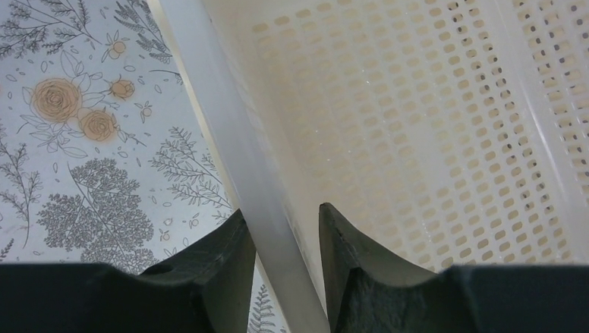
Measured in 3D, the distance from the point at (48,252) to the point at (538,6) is 16.9 inches.
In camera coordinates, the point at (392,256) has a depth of 3.4 inches.
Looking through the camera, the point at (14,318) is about 1.2 inches away.
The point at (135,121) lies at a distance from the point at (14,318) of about 11.6 inches.
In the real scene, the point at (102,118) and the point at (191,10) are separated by 8.5 inches, point to point.
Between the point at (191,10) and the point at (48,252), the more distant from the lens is the point at (48,252).
